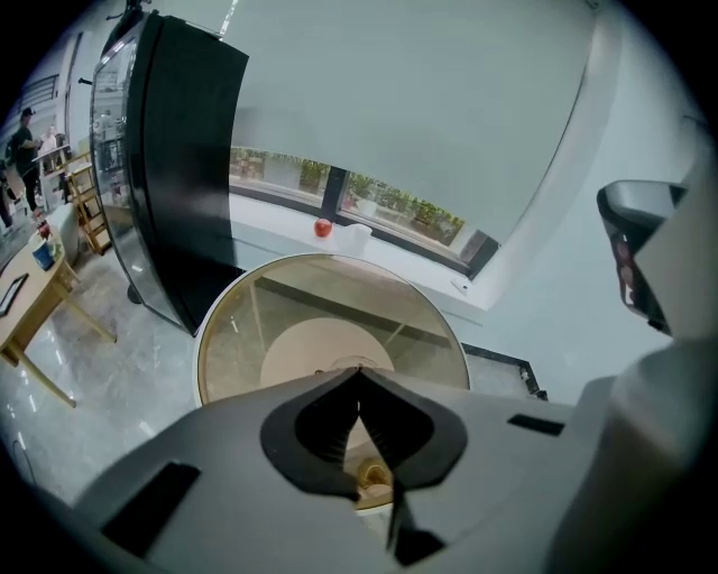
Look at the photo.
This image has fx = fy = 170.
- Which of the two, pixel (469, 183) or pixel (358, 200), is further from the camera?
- My answer is pixel (358, 200).
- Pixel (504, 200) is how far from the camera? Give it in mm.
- Approximately 592 millimeters.
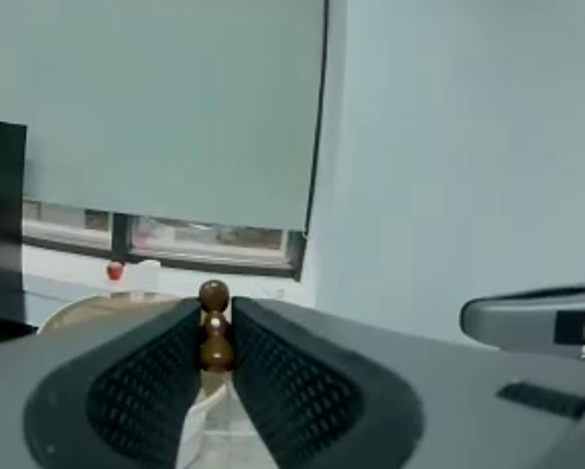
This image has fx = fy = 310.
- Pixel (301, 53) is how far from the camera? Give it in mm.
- Approximately 1290 millimeters.
